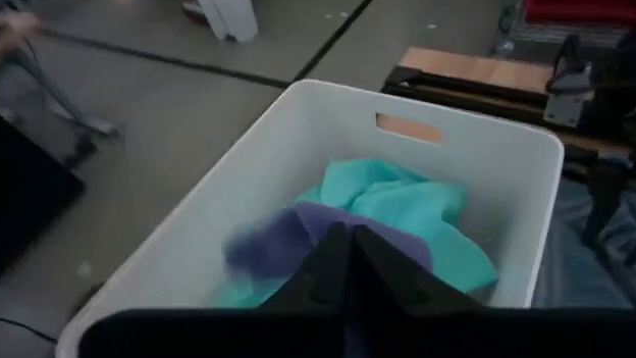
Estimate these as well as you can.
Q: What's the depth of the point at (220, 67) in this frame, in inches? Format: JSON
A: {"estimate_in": 91.2}
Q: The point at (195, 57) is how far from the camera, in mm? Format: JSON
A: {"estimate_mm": 2481}
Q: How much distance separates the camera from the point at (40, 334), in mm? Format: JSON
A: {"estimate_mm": 1315}
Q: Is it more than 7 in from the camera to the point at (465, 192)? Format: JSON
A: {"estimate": true}
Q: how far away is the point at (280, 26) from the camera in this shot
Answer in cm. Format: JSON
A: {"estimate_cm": 255.7}
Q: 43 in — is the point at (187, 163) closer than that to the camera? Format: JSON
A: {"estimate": false}
